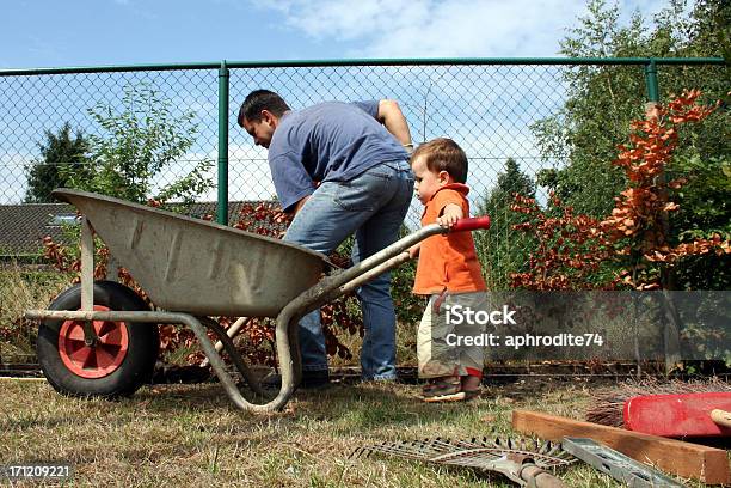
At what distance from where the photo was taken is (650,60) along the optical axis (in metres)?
3.98

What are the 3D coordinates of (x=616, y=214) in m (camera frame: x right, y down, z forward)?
(1.34, -0.16, 3.68)

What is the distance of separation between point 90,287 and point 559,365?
8.75ft

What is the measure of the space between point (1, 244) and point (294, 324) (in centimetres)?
340

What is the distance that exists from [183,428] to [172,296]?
52 centimetres

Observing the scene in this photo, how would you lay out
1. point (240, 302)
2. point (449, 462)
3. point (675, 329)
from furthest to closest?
1. point (675, 329)
2. point (240, 302)
3. point (449, 462)

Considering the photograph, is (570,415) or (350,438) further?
(570,415)

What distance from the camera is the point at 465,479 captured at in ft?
5.36

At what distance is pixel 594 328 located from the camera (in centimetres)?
395

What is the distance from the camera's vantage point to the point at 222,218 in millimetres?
3818

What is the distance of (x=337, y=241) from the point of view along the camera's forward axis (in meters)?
2.96

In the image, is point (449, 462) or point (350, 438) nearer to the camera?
point (449, 462)

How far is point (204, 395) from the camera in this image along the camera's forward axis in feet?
10.3

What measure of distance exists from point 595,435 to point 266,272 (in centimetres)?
126

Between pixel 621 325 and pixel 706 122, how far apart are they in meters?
1.48

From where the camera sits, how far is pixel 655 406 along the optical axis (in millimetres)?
2000

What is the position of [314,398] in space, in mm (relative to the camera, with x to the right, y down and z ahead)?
(-221, 673, 3004)

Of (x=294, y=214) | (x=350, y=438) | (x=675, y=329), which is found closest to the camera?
(x=350, y=438)

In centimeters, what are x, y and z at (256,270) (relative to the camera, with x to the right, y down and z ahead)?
(-40, 10, 254)

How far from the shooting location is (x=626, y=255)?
3779mm

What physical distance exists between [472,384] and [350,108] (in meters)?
1.37

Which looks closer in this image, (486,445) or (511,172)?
(486,445)

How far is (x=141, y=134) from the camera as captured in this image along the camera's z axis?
4.24m
